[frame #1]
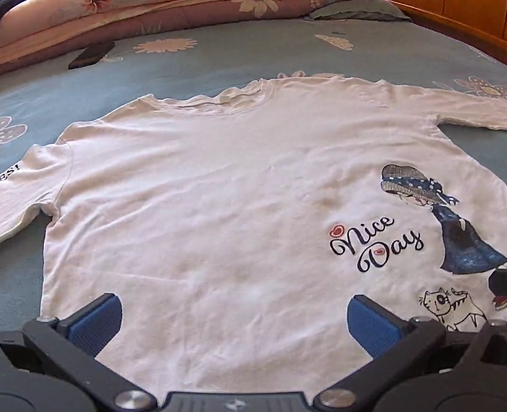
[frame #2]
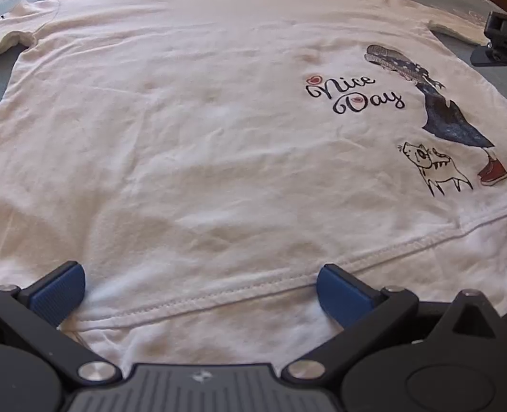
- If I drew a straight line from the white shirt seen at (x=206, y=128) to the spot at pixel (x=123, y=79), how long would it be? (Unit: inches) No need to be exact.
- 3 inches.
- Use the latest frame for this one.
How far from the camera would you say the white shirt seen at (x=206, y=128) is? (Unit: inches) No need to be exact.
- 8 inches.
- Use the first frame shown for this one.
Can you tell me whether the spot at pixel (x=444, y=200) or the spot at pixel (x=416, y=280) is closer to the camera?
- The spot at pixel (x=416, y=280).
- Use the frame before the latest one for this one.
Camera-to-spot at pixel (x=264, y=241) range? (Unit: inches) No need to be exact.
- 11 inches.
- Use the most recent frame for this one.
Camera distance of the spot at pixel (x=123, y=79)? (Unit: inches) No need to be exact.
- 9 inches.
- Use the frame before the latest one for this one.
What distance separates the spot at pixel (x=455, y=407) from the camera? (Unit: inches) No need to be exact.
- 2 inches.
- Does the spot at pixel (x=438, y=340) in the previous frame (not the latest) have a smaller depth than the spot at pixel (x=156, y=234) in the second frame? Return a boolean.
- True
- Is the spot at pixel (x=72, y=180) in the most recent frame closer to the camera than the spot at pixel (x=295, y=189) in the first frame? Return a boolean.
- True
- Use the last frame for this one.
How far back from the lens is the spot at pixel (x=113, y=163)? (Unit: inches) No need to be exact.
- 7 inches.
